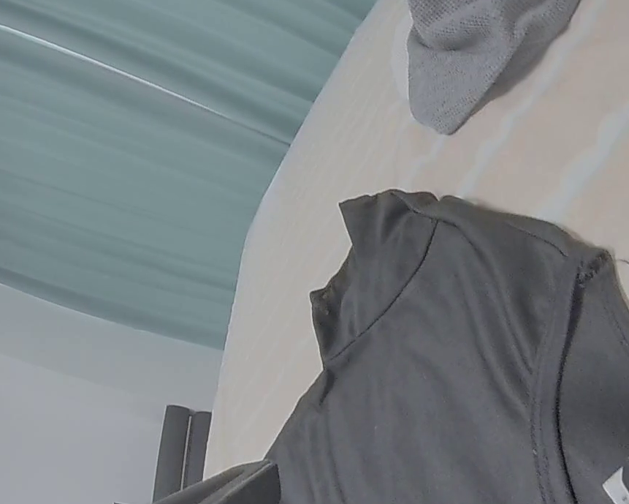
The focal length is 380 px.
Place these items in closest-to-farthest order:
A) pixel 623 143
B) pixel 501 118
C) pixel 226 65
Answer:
pixel 623 143 < pixel 501 118 < pixel 226 65

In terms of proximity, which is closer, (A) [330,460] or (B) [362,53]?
(A) [330,460]

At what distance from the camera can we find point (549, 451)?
0.109 m

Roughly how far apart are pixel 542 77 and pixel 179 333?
2.753m

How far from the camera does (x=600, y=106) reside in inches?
5.76

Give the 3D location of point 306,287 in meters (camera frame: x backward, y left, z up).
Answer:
(-0.516, 0.011, -0.047)

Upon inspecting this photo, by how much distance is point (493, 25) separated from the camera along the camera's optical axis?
0.194 meters

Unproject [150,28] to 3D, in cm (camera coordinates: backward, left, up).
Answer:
(-135.7, 66.8, 82.6)

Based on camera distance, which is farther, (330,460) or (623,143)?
(330,460)

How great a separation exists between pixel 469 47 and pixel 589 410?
0.772 feet

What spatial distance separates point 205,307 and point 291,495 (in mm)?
2225

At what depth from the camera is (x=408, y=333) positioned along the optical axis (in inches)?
9.27

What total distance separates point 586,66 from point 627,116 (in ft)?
0.175

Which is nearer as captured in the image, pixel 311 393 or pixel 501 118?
pixel 501 118

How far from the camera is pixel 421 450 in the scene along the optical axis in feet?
0.595

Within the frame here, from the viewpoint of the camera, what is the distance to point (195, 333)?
8.694ft

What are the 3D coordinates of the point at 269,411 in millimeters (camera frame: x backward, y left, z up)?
(-507, 70, -214)

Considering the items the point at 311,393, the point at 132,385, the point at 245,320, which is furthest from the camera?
the point at 132,385

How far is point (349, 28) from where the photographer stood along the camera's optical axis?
4.283ft

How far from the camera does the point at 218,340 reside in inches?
106.03

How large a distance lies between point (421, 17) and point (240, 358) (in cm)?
74.6

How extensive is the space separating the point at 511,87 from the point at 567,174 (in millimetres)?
102

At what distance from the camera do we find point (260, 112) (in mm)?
1562
